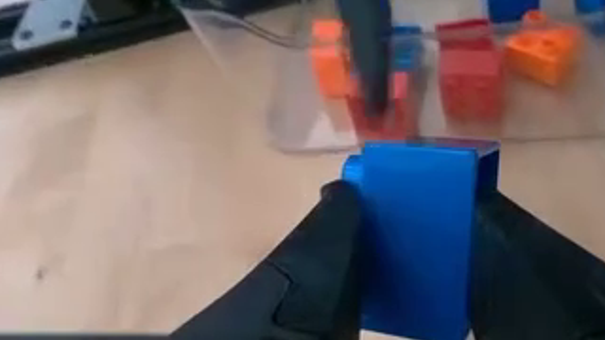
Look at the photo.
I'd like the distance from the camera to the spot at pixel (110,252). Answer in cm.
34.1

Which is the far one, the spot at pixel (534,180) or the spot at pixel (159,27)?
spot at pixel (159,27)

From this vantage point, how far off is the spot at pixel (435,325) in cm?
10.1

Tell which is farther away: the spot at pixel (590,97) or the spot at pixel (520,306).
spot at pixel (590,97)

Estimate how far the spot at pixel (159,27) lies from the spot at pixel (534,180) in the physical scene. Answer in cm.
29.5

